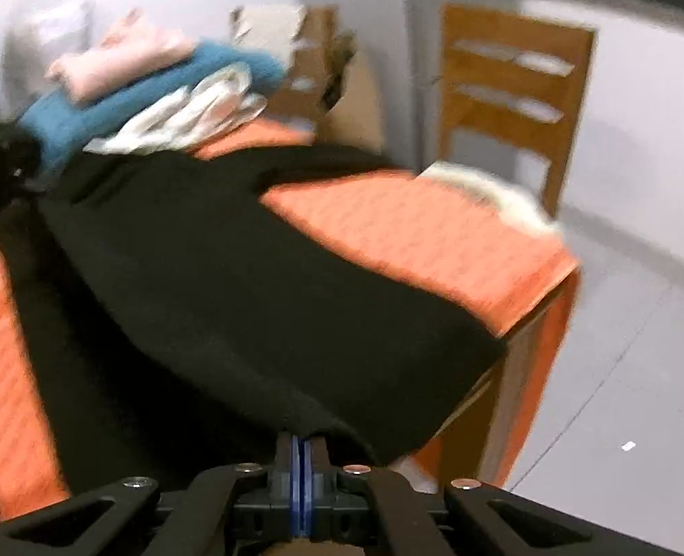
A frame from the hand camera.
Operator: Is it the point at (361, 91) or the point at (39, 92) that's farther from the camera?
Robot: the point at (361, 91)
Operator: Which is nearer to the camera, would you say: the point at (449, 224) or the point at (85, 402)?
Robot: the point at (85, 402)
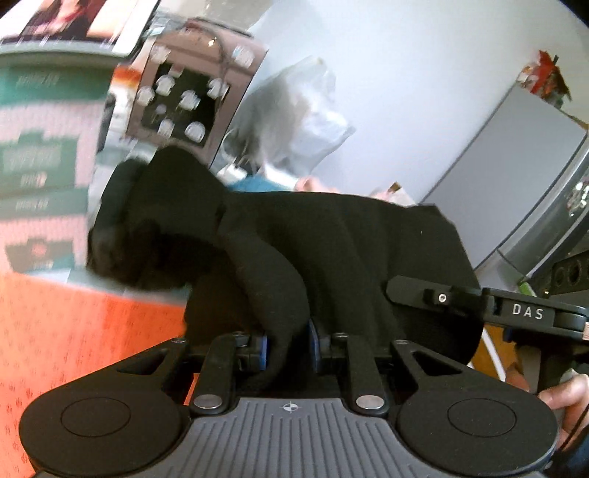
Operator: Is it the point at (323, 119) or the point at (334, 68) that's farther from the camera?
Robot: the point at (334, 68)
Operator: Which is nearer to the camera, would you say: the point at (425, 168) or the point at (461, 98)?
Robot: the point at (461, 98)
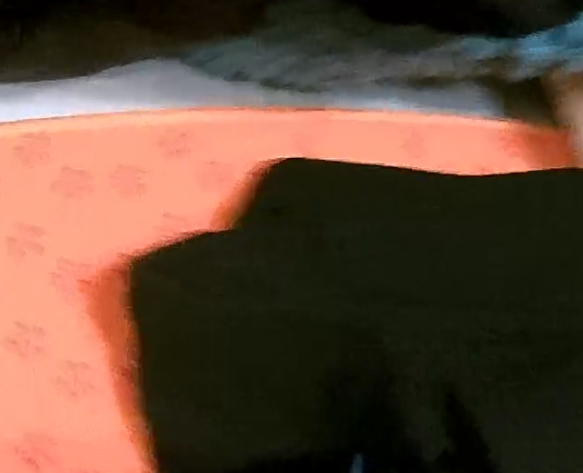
Operator: Is it the point at (480, 81) or the point at (385, 274) that's farther from the camera?
Robot: the point at (480, 81)
Operator: Which is nearer to the camera, would you say: the point at (435, 252) or the point at (497, 168)?
Robot: the point at (435, 252)
